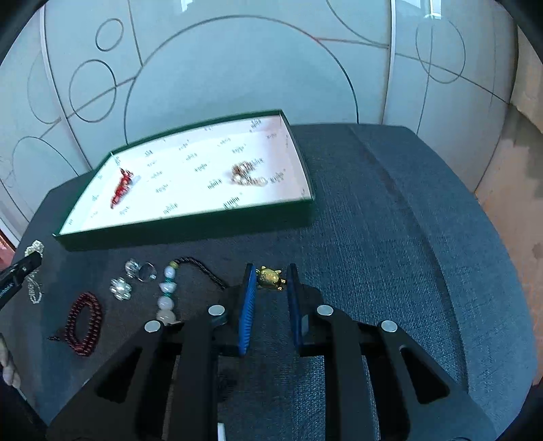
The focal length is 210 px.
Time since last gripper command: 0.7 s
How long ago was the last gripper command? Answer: 0.7 s
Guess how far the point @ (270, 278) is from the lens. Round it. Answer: Approximately 5 inches
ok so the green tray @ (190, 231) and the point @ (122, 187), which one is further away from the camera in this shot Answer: The point @ (122, 187)
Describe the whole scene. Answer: A dark table holds a shallow box with a white inside and dark green sides, with a few small items in it. More beaded and jewelry-like pieces lie on the table in front of it. A gripper reaches in from the bottom with a small gold-coloured item at its tips, and a pale wall with curved line patterns is behind.
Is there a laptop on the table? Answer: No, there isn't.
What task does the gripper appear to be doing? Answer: Moving small jewelry-like items, perhaps into the box
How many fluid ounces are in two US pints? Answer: Two US pints equal 32 US fluid ounces.
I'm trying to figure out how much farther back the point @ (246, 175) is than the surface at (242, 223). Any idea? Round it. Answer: Approximately 3 inches
